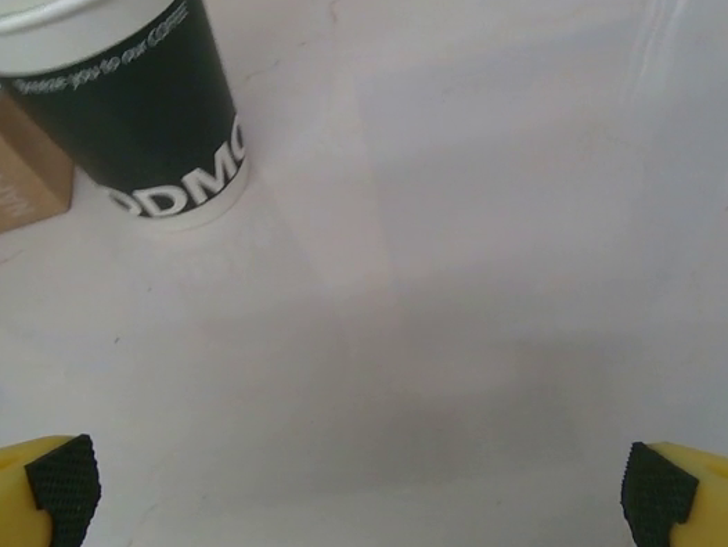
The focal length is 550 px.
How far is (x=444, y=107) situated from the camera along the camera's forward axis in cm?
26.0

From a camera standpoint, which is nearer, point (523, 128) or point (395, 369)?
point (395, 369)

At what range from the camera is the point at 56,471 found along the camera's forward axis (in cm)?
8.2

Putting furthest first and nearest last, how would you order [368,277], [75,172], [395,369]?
[75,172]
[368,277]
[395,369]

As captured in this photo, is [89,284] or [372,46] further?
[372,46]

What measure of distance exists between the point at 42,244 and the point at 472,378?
0.204 m

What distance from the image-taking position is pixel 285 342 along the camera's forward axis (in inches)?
7.89

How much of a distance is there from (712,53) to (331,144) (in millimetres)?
182

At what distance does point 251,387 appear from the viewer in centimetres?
19.2

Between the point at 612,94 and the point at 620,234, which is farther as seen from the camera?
the point at 612,94

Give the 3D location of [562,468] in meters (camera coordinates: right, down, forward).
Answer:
(0.059, 0.058, 0.163)

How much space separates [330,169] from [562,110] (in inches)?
4.27

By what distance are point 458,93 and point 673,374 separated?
159 millimetres

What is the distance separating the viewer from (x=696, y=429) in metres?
0.163

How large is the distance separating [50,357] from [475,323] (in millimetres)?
166

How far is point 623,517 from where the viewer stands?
153mm

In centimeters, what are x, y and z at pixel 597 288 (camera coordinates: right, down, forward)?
(8.3, 0.5, 19.4)

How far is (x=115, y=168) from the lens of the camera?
0.667ft

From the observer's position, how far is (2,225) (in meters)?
0.253

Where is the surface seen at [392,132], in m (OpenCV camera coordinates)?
(0.013, -0.066, 0.256)

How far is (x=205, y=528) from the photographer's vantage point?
0.167m

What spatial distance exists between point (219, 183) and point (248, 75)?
100 mm

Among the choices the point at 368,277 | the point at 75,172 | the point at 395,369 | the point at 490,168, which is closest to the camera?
the point at 395,369
